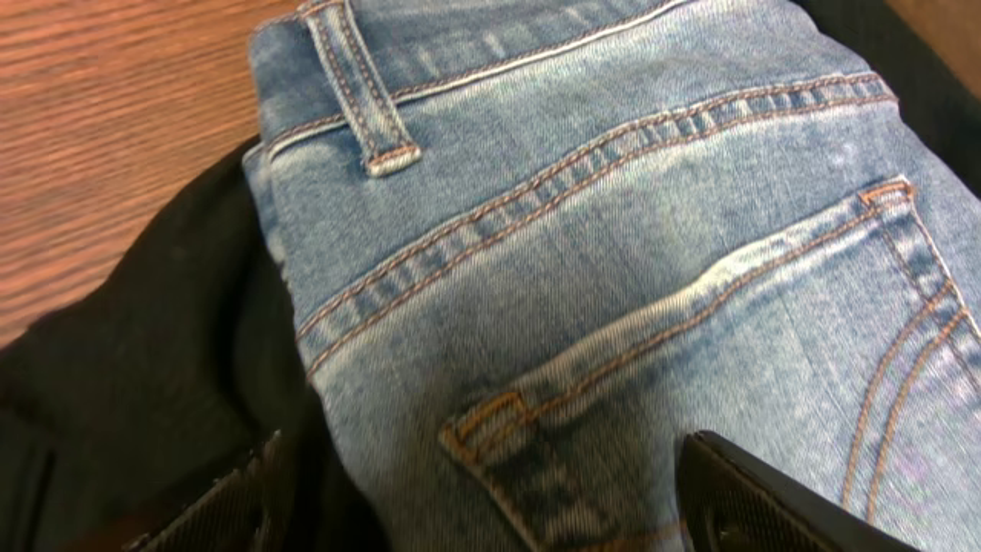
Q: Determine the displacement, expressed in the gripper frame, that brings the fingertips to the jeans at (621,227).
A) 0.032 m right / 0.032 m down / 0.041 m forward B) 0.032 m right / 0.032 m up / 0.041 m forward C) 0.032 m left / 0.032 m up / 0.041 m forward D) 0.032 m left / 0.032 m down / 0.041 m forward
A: B
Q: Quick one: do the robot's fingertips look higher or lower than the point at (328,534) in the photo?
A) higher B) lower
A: A
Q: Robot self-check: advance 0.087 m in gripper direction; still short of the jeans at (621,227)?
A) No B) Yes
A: A
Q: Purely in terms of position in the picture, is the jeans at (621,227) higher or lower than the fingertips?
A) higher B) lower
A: A
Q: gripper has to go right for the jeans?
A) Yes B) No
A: A
